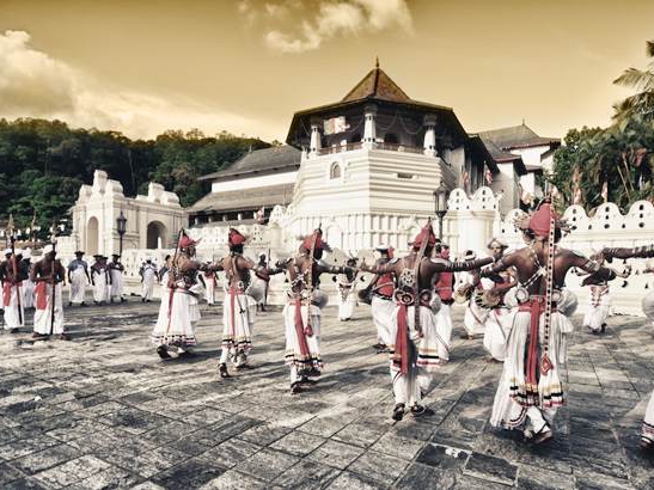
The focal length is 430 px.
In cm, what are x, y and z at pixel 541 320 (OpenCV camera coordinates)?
(198, 70, 380)

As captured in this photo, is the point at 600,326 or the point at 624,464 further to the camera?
the point at 600,326

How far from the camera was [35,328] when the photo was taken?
971 cm

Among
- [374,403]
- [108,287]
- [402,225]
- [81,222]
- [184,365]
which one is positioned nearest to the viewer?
[374,403]

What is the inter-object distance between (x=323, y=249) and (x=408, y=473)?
3.31 m

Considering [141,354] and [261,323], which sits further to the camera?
[261,323]

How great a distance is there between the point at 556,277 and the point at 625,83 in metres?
20.6

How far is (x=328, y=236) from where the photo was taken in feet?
81.8

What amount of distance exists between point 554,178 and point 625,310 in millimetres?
23668

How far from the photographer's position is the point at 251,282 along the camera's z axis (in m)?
7.09

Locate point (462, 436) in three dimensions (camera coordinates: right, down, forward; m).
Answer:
(1.29, 1.83, 3.97)

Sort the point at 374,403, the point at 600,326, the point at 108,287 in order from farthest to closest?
the point at 108,287
the point at 600,326
the point at 374,403

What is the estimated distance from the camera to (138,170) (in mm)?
73708

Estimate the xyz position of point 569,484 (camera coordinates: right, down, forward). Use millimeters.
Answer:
(1818, 1793, 3066)

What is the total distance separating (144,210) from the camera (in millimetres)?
39821

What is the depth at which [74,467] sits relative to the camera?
11.8ft

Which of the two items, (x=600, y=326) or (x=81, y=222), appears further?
(x=81, y=222)

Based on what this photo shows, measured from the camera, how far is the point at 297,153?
155 feet

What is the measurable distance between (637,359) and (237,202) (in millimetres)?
39661

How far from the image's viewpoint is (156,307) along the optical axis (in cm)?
1683

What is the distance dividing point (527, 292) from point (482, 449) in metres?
1.48

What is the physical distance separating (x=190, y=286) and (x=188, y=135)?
79.5m

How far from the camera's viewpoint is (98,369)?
690 cm
